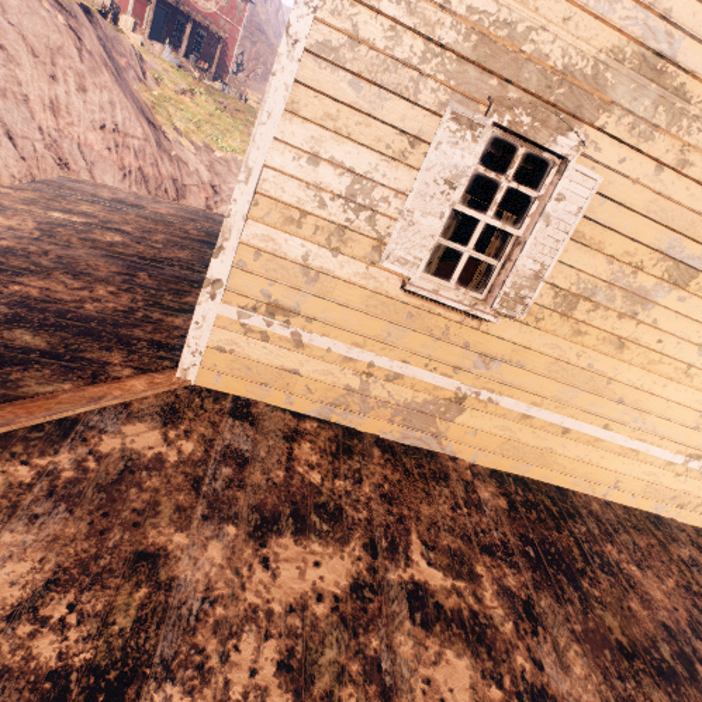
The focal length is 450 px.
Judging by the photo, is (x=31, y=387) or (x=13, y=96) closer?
(x=31, y=387)

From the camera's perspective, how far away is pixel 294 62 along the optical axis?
122 inches

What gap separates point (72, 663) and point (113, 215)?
785 cm

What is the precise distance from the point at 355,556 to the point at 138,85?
2358 cm

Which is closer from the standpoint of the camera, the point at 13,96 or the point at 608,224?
the point at 608,224

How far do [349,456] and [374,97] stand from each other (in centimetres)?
301

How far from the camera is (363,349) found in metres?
4.18

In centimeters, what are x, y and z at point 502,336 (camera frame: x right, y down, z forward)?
(145, -15, 427)

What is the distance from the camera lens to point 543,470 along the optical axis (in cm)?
508

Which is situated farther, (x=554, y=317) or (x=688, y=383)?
(x=688, y=383)

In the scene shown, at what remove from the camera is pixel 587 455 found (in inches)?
198

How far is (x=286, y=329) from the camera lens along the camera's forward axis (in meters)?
4.01

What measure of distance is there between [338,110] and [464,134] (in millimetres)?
1000

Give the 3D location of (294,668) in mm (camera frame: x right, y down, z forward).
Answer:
(-307, 1738, 2619)

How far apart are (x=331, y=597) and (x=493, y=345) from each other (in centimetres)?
256

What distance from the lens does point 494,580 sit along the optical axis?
370 centimetres

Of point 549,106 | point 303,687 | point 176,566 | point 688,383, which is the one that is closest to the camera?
point 303,687

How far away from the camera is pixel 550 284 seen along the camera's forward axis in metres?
4.10

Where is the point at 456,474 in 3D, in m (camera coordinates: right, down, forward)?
(1.06, 1.22, 4.59)

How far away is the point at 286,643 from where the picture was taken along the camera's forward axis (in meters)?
2.70

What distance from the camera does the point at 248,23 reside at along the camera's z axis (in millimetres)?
54653

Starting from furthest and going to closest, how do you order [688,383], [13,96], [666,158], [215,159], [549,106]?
[215,159] > [13,96] > [688,383] > [666,158] > [549,106]

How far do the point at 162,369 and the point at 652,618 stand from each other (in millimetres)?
4863
